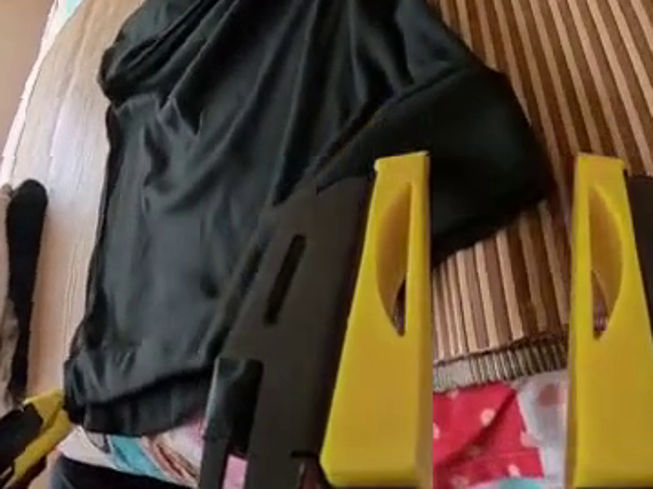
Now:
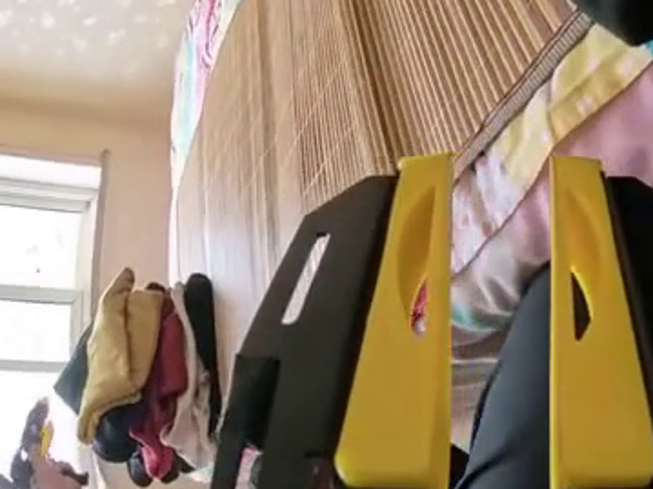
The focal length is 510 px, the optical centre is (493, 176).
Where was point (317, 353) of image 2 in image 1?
on the gripper
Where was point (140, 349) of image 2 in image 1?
out of view
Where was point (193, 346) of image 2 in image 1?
[6, 281]
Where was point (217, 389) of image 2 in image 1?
[28, 348]
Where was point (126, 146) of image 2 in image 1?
out of view
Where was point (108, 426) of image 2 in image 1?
out of view
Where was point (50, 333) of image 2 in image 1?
out of view
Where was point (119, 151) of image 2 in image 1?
out of view
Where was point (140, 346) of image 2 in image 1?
out of view
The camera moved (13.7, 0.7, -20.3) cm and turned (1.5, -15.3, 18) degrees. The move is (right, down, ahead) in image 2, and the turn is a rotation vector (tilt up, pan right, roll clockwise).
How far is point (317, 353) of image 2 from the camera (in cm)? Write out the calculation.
In image 1: it moves with the camera, so can't triangulate
Depth by eye ≈ 7.3 cm
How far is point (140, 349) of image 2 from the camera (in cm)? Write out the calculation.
In image 1: out of view, so can't triangulate
Depth by eye ≈ 80.9 cm
